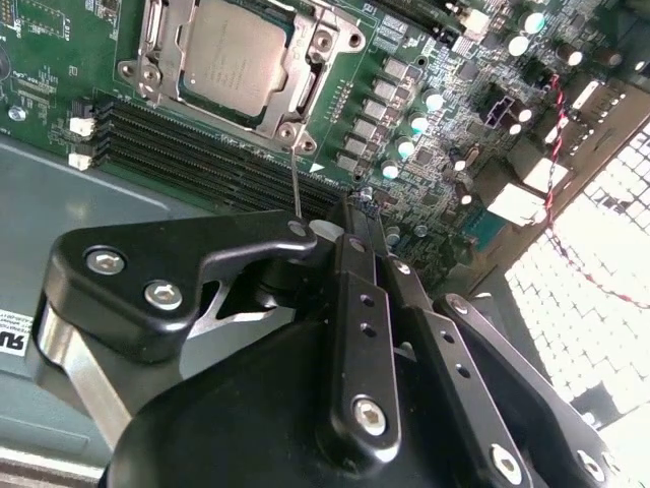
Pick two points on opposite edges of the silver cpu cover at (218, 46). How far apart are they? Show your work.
Real size ≈ 8.3 cm
Opposite edges: (143, 18), (322, 85)
Apparent size = sqrt((322 - 143)^2 + (85 - 18)^2) = 191 px
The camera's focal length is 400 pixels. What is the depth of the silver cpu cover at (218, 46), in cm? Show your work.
Depth = focal length * real size / apparent size = 400 * 8.3 / 191 = 17.4 cm
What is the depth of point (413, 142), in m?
0.206
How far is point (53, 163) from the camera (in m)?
0.219
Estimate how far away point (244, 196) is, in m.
0.230
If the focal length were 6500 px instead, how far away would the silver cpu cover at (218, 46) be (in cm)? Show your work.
Depth = focal length * real size / apparent size = 6500 * 8.3 / 191 = 282.5 cm
